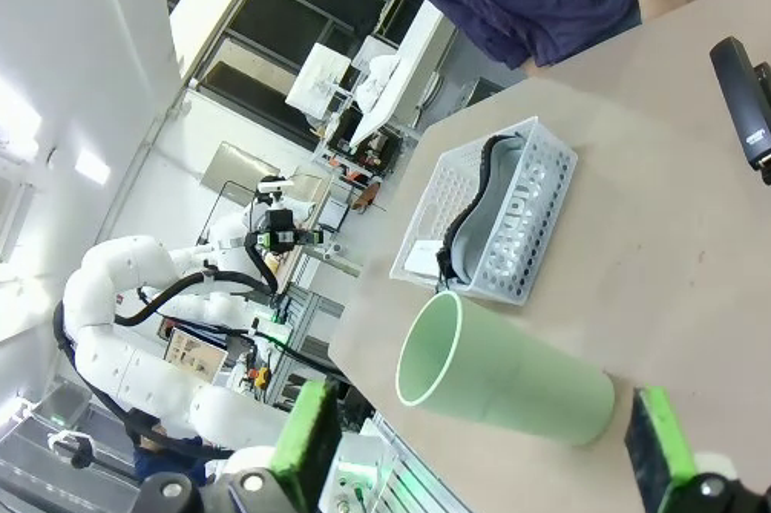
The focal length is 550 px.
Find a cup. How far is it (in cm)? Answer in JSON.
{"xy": [503, 375], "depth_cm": 36.8}
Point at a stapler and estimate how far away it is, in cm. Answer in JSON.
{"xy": [756, 109], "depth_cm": 35.5}
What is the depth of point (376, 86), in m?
2.325
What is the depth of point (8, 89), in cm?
207.7
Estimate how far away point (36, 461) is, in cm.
307.1
